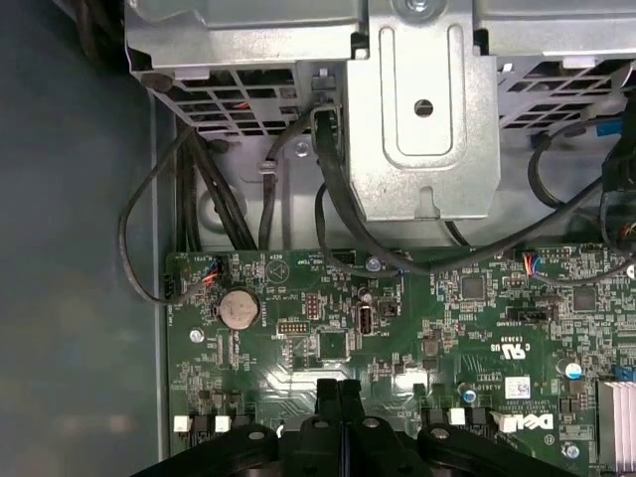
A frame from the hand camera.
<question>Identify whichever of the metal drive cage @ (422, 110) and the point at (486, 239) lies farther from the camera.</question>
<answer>the point at (486, 239)</answer>
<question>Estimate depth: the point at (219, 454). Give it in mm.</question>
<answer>97 millimeters</answer>
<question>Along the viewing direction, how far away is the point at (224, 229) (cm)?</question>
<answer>22.6 centimeters</answer>
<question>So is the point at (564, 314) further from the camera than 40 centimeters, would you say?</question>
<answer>no</answer>
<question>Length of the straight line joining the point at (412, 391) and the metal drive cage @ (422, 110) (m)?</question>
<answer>0.145 meters</answer>
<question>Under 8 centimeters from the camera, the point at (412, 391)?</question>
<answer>no</answer>
